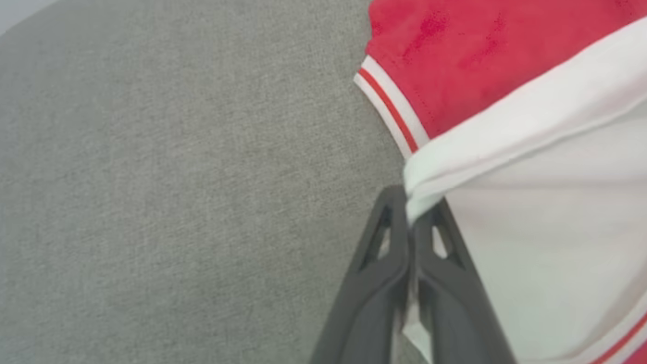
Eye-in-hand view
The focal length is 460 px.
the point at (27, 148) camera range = 0.321 metres
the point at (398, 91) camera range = 0.208 metres
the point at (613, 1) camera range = 0.184 metres
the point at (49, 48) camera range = 0.354 metres
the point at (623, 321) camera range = 0.143 metres
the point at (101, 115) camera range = 0.302 metres
